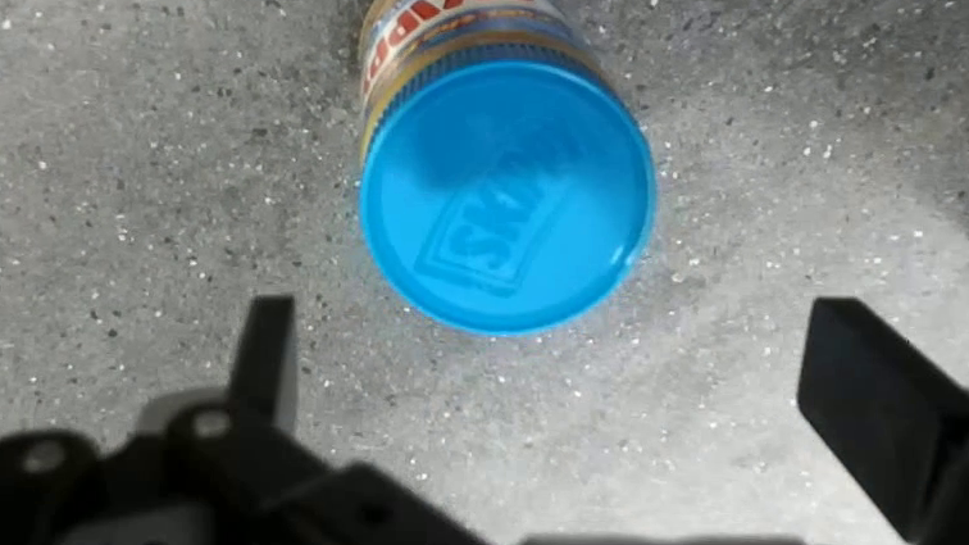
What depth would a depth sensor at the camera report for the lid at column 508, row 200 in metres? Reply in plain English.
About 0.229 m.

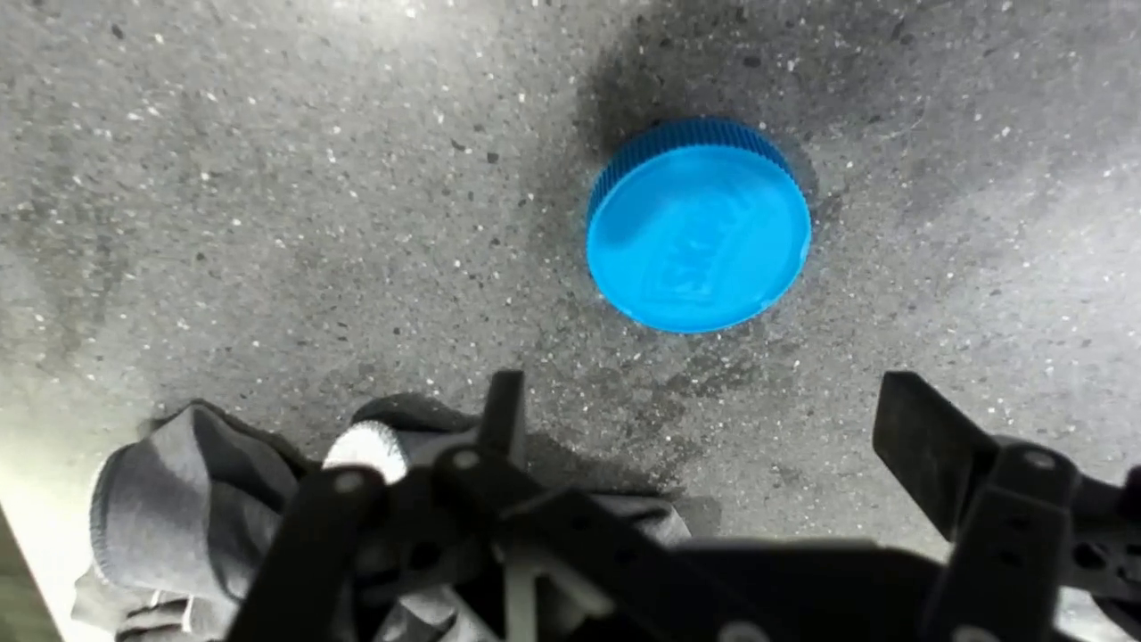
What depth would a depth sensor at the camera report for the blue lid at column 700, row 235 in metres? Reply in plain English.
About 0.209 m.

